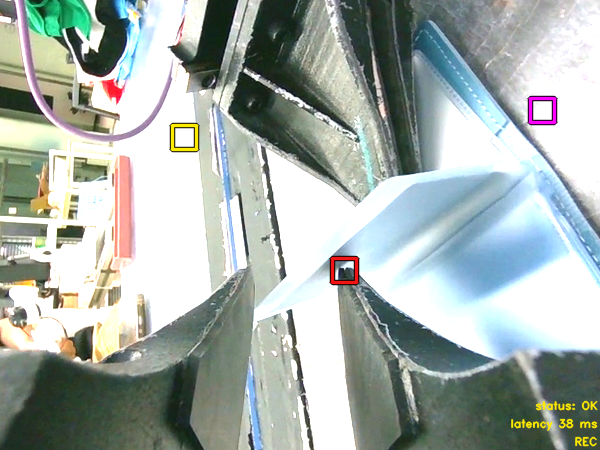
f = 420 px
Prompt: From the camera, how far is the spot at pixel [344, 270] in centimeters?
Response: 13.7 centimeters.

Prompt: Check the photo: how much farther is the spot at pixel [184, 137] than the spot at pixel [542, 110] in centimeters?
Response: 33.3 centimeters.

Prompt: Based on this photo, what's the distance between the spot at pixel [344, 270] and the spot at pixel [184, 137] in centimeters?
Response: 37.3 centimeters.

